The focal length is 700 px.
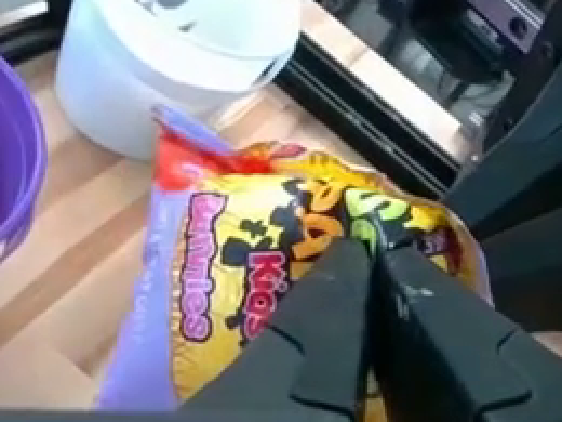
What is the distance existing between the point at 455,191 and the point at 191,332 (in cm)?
5.5

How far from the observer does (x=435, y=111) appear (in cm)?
73.6

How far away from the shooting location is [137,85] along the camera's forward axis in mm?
419

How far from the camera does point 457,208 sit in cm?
12.8

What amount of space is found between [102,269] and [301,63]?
314 mm

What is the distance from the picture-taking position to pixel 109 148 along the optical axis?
469 millimetres

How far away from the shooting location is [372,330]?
3.44 inches

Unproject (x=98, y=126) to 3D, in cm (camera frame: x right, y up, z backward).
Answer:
(-11.8, 5.5, -45.7)

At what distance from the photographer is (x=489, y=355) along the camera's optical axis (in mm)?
68

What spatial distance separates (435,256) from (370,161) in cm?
52.0

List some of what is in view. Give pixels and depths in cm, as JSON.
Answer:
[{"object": "yellow packet", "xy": [228, 260], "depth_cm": 11.5}]

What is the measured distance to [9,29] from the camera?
0.471 metres

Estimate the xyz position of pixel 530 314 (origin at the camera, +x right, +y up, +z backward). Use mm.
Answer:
(47, -19, -132)

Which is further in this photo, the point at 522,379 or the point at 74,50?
the point at 74,50

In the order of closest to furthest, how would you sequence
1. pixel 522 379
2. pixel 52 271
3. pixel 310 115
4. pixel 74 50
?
pixel 522 379 → pixel 52 271 → pixel 74 50 → pixel 310 115

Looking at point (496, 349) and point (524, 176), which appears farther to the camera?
point (524, 176)

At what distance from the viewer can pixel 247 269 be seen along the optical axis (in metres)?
0.114

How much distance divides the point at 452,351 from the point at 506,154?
7.5cm
